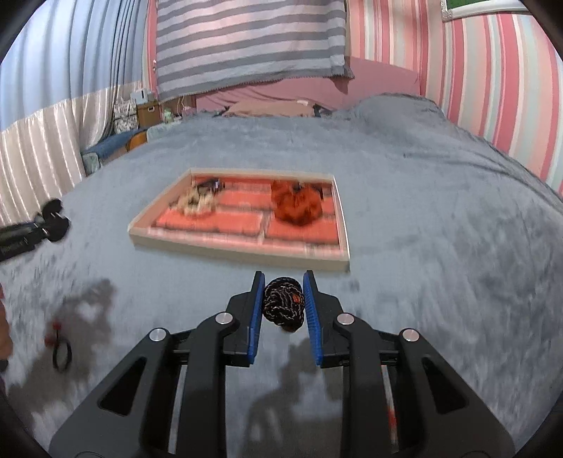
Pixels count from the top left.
Question: How distant is the dark braided knot at pixel <284, 304> from pixel <205, 125>, in m? Tell me briefly.
Answer: Between pixel <205, 125> and the dark braided knot at pixel <284, 304>, the distance is 1.258 m.

Question: the dark braided knot at pixel <284, 304> further from lens than pixel <205, 125>
Answer: No

Question: Could you check if pixel <423, 199> is closer to the camera than 0.2 m?
Answer: No

Question: What is the true 3D distance from pixel <345, 247> to pixel <376, 131>, in m? Tell me briefly.
Answer: In the real scene, pixel <345, 247> and pixel <376, 131> are separated by 0.934 m, point to point.

